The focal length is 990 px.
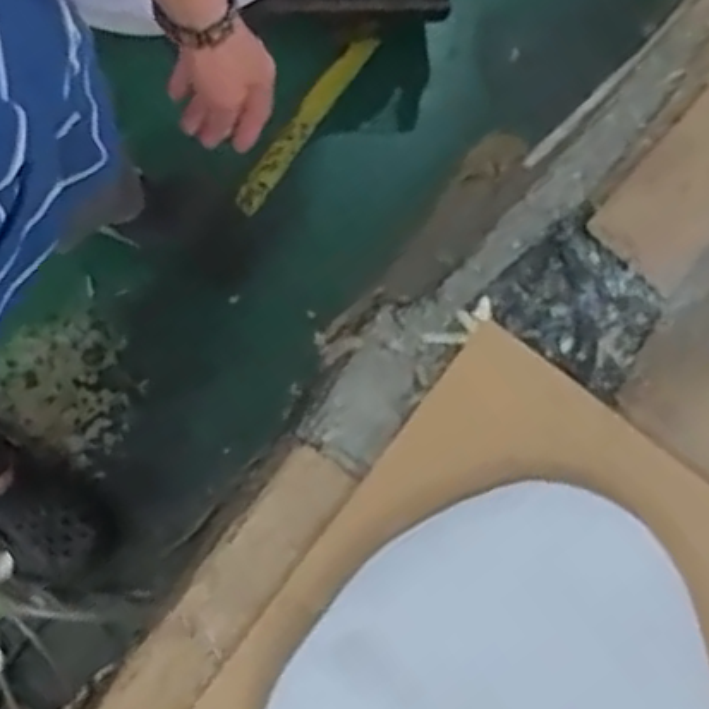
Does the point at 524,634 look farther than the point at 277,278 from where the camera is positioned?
No

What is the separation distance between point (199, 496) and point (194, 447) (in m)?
0.071

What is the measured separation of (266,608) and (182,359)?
79.3 cm

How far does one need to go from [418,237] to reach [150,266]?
41.1 centimetres

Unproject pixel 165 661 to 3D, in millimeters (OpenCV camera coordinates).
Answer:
(-127, 204, 682)

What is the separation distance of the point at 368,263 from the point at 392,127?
0.771 feet

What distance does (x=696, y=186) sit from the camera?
2.476 ft

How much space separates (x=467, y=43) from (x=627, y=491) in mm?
1071

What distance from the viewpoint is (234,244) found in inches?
58.49

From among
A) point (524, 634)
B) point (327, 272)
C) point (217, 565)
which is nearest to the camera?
point (524, 634)

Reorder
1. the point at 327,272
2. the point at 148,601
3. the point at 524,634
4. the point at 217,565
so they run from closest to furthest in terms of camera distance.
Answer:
the point at 524,634, the point at 217,565, the point at 148,601, the point at 327,272

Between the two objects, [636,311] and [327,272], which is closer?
[636,311]

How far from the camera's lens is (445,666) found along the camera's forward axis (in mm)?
631

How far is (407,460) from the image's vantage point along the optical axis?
72.6 centimetres

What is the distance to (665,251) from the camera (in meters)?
0.754

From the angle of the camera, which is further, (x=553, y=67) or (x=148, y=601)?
(x=553, y=67)

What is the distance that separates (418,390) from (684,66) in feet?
1.188

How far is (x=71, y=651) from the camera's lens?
4.258ft

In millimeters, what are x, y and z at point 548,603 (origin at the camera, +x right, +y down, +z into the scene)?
(119, 152, 632)

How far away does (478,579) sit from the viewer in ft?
2.107

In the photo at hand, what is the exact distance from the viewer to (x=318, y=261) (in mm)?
1510

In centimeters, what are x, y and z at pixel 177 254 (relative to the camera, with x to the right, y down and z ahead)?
(-26.2, -14.8, 144.6)

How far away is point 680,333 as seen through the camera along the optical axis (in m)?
0.745
